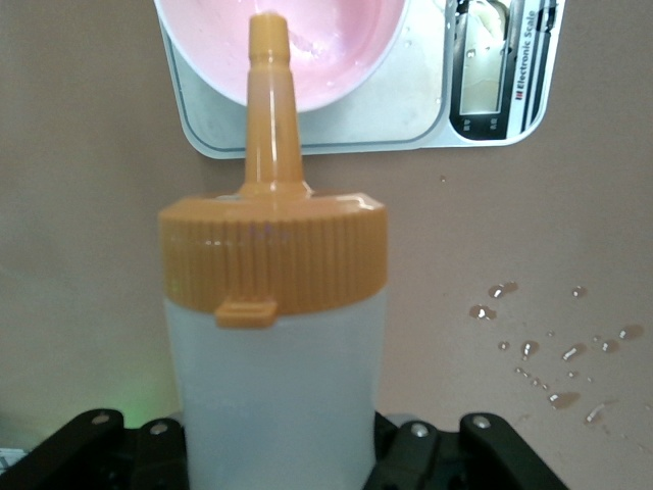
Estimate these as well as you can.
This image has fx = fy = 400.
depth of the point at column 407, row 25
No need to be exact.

About 0.19 m

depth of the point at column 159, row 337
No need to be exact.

About 0.34 m

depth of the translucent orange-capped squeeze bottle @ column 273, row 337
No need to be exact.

About 0.07 m

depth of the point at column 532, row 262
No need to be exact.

About 0.27 m

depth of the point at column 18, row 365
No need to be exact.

About 0.38 m

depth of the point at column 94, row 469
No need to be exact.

About 0.09 m

